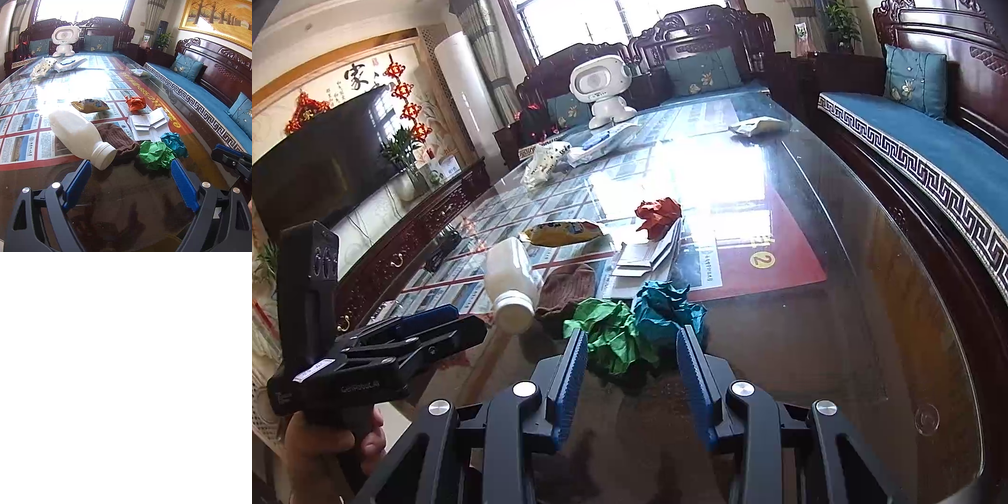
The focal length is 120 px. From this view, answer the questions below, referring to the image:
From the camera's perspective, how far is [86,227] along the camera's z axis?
10.8cm

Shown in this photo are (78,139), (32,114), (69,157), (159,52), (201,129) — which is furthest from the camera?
(159,52)

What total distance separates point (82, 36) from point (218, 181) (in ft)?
7.745

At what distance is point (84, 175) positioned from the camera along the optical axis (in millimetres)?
98

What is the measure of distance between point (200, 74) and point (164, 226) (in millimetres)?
1697

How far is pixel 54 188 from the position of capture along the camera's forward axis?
0.210 feet

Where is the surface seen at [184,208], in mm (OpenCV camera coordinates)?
(98, 139, 146)

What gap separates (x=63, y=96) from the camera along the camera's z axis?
1.067ft

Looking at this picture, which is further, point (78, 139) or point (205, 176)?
point (205, 176)

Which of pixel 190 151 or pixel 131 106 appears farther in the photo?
pixel 131 106

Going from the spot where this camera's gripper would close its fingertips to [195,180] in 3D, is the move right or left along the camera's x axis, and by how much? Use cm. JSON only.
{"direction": "right", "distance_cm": 4.9}

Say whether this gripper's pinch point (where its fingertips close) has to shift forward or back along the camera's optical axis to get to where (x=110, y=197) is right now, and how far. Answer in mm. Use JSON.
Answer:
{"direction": "forward", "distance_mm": 22}

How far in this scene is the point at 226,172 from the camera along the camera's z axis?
0.213 meters

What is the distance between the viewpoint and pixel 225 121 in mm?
660

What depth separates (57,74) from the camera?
0.464m

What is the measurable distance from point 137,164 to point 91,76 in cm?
44.1

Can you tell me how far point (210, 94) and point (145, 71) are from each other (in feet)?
3.371

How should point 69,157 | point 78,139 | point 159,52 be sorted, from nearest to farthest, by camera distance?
point 78,139
point 69,157
point 159,52

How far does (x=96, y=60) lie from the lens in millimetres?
784

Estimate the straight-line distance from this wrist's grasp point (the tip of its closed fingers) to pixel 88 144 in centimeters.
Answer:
6.9

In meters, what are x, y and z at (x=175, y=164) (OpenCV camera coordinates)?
(0.048, 0.038, 0.106)

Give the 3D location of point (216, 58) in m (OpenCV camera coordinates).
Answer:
(1.111, -0.857, 0.973)

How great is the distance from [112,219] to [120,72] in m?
0.627

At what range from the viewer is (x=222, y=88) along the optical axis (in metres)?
1.000

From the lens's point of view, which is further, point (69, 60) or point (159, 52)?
point (159, 52)

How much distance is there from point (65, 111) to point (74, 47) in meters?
1.636

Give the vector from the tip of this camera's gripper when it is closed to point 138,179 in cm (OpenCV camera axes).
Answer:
(1.4, 4.9, 5.3)
